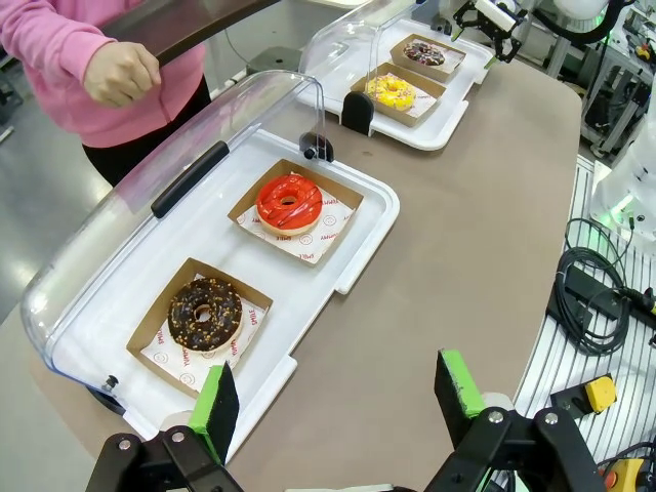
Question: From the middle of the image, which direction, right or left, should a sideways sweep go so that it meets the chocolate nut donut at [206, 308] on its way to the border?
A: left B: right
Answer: A: left

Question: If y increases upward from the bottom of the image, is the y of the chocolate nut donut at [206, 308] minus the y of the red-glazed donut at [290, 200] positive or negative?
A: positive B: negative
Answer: B: negative

